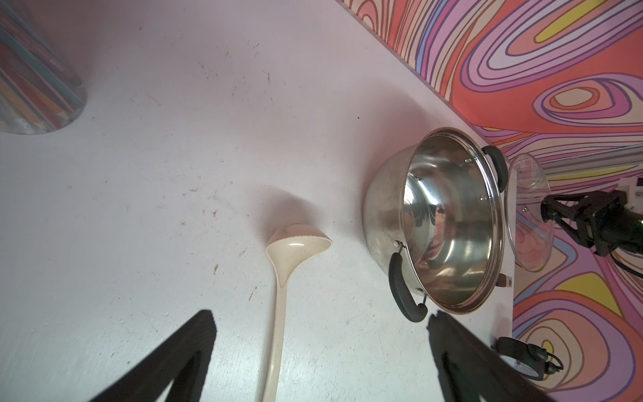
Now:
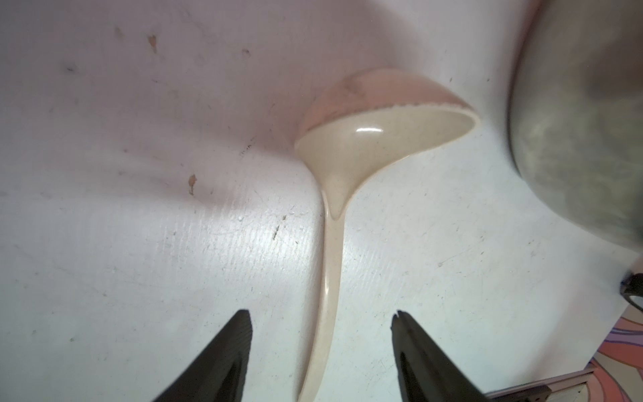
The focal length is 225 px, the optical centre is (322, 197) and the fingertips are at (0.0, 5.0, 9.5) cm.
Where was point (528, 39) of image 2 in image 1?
[364, 205]
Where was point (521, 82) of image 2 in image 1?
[364, 221]
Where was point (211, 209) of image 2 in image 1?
[221, 282]
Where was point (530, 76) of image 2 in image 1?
[365, 220]
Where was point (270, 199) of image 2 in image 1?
[250, 277]
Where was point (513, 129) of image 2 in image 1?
[367, 241]
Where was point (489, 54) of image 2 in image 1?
[349, 211]
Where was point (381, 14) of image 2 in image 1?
[300, 200]
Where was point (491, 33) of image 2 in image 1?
[348, 203]
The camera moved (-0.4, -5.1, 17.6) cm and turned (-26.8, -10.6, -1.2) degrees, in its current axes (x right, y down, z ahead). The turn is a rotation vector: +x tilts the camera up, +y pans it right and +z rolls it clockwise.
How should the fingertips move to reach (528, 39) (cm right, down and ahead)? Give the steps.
In image 1: (364, 205)
Lens distortion: small
With the camera's turn undone = (364, 205) rotated by (26.8, 10.6, 1.2) degrees = (418, 92)
Disparity in x = 418 − 528 = -110 px
Pixels from centre = 418 − 322 = 96 px
Depth = (focal length × move right − pixels from centre × move ahead) / disparity = (225 × (-0.4) − 96 × 17.6) / (-110) = (-90 − 1689.6) / (-110) = -1779.6 / (-110) = 16.2 cm
Right of the camera ≈ 14.9 cm
Down from the camera ≈ -10.7 cm
Offset = (right, down, depth) − fingertips = (14.9, -10.7, 16.2) − (0.0, 5.0, 9.5) = (14.9, -15.7, 6.7) cm
Between the fingers? no
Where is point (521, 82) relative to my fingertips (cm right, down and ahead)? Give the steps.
In image 1: (364, 221)
Lens distortion: small
With the camera's turn undone = (364, 221) rotated by (26.8, 10.6, 1.2) degrees = (415, 111)
Disparity in x = 415 − 521 = -106 px
Pixels from centre = 415 − 322 = 93 px
Depth = (focal length × move right − pixels from centre × move ahead) / disparity = (225 × (-0.4) − 93 × 17.6) / (-106) = (-90 − 1636.8) / (-106) = -1726.8 / (-106) = 16.3 cm
Right of the camera ≈ 14.5 cm
Down from the camera ≈ -7.8 cm
Offset = (right, down, depth) − fingertips = (14.5, -7.8, 16.3) − (0.0, 5.0, 9.5) = (14.5, -12.8, 6.8) cm
Between the fingers? no
